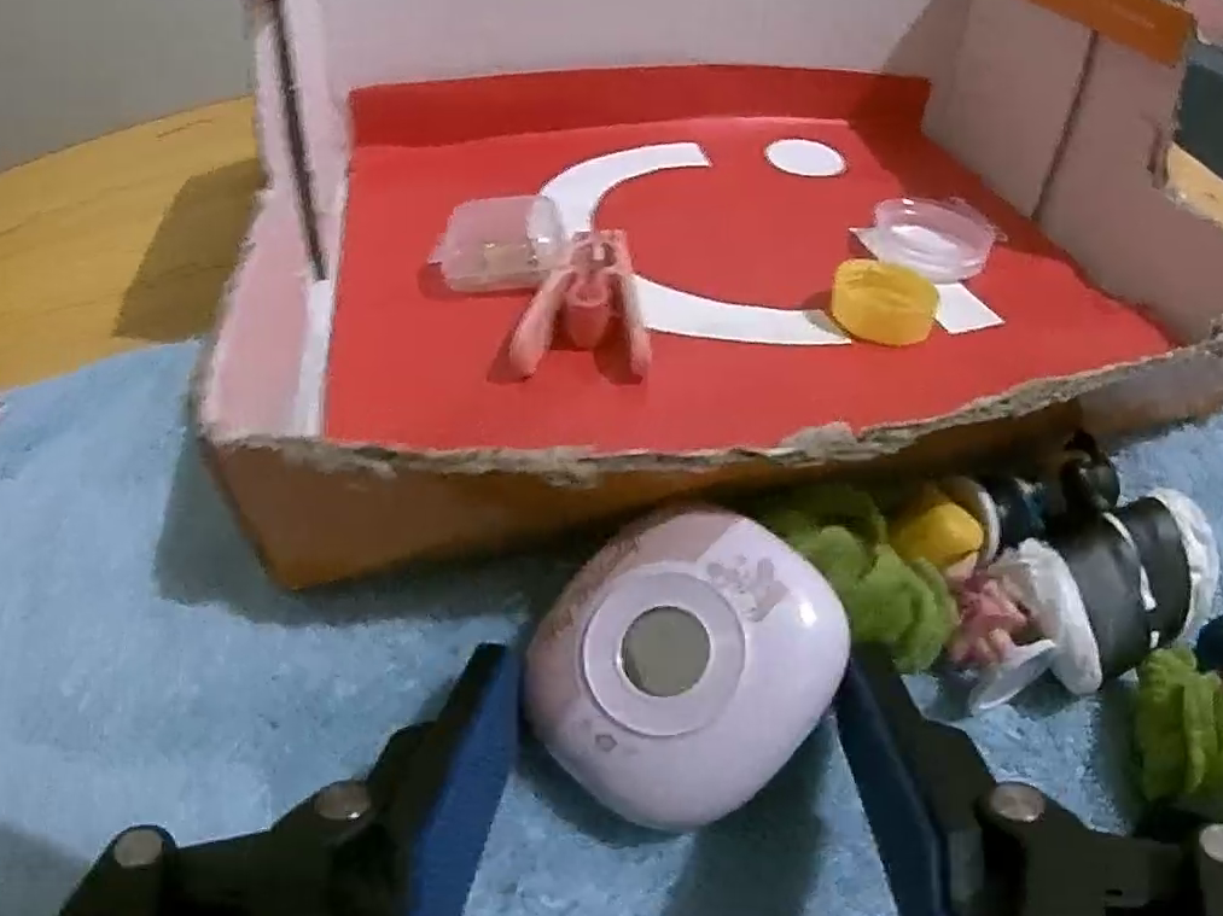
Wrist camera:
Which is further off, the yellow cap or the lilac rounded case? Reply in plain English.

The yellow cap is more distant.

How far apart, point to point, are the yellow cap seen at (884,302) and the lilac rounded case seen at (691,674) in centimeters? No need to be exact. Reply in plain English.

Best guess: 13 centimetres.

To pick up the lilac rounded case, how wide is it across in centimeters? No need to be exact. Reply in plain English.

Somewhere near 5 centimetres.

Guess how far the blue towel is from the lens. Use centimeters. No need to be exact. Reply in plain English.

It's 10 centimetres away.

Say the depth of the orange cardboard box. Use centimeters. No need to be exact. Reply in plain English.

11 centimetres, roughly.

Work out how far the pink clip is from the camera's viewpoint. Use centimeters. No need to be exact. Reply in plain English.

I'd say 18 centimetres.

